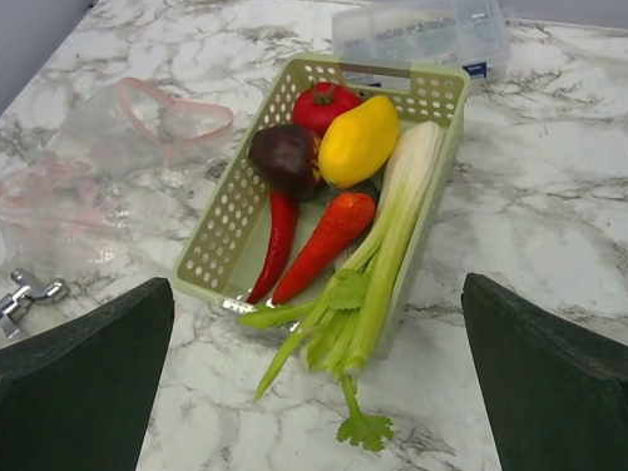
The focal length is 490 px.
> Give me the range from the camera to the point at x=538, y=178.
Close to 49.1 centimetres.
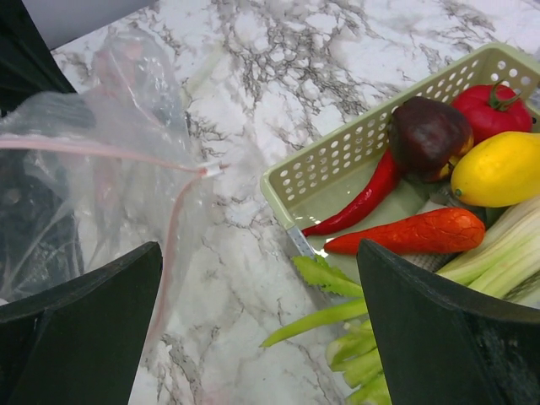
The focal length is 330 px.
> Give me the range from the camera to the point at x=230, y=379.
Close to 31.7 centimetres.
